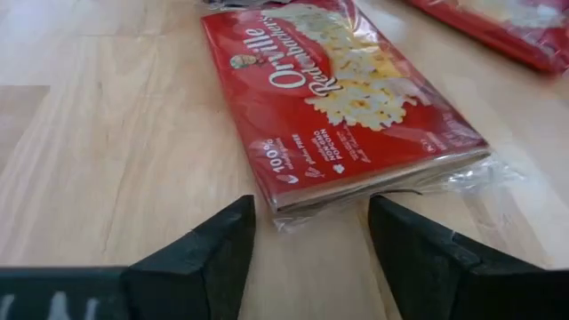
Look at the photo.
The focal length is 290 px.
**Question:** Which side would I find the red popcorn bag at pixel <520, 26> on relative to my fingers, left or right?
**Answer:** Right.

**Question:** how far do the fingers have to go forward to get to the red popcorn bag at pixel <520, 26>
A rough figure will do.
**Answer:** Approx. 0.11 m.

